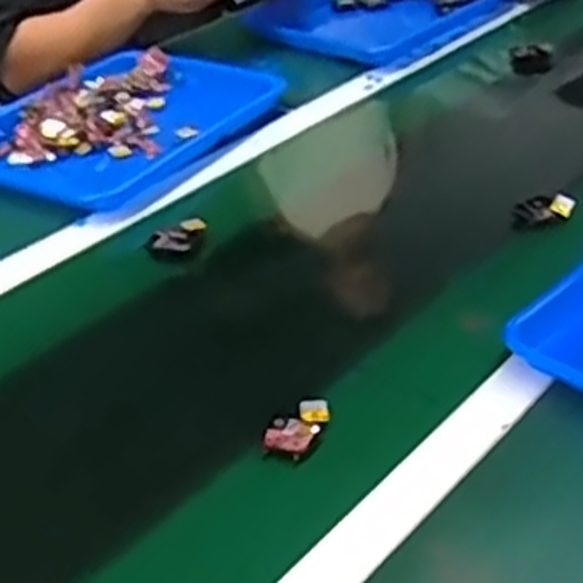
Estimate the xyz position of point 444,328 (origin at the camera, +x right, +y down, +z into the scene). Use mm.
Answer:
(120, 29, 724)

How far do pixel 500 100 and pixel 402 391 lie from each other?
0.990m

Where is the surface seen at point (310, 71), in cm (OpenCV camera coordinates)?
(3.0, -27.6, 125.0)

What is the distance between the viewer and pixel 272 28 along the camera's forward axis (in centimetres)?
125.4

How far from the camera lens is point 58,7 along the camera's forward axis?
1.250 metres

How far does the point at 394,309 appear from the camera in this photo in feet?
7.486

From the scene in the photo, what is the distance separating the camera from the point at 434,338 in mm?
709

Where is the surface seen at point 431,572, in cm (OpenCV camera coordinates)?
(8.2, 16.5, 52.2)

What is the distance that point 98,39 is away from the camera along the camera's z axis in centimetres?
123.7

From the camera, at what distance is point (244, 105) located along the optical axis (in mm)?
1096

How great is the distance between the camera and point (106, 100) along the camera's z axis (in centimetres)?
111.1

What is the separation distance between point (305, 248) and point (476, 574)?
5.083ft

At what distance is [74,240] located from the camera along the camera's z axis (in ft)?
2.950

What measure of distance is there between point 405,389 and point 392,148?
1423 millimetres

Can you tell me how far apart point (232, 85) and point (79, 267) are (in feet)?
1.375

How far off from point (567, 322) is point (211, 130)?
51.5cm

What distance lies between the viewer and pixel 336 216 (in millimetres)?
2154

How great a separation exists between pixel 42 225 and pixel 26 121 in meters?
0.190
